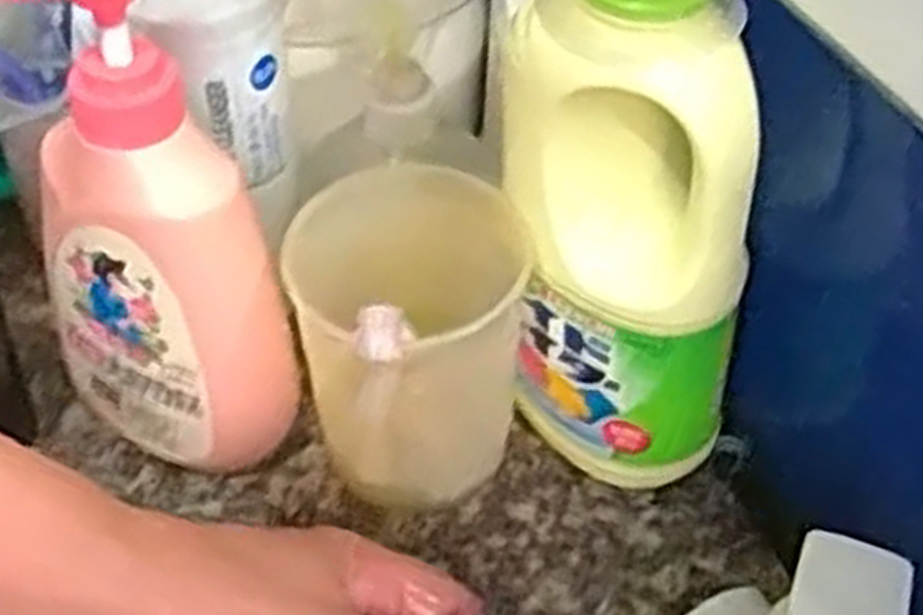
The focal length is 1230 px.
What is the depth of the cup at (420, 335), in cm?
47.7
